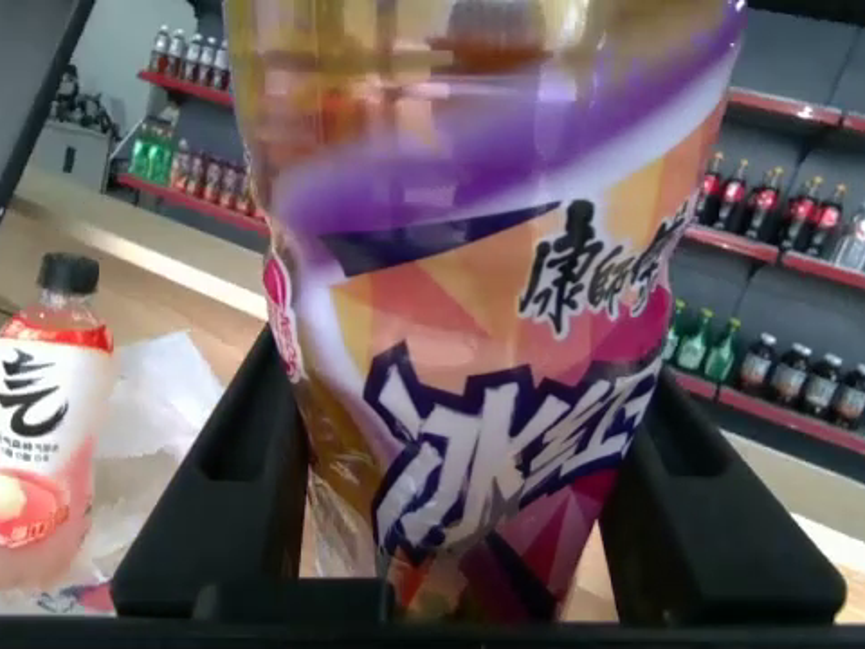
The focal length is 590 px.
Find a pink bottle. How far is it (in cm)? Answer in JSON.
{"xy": [51, 354], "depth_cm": 31.2}
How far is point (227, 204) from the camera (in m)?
1.987
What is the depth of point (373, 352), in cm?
7.0
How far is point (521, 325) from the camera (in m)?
0.066
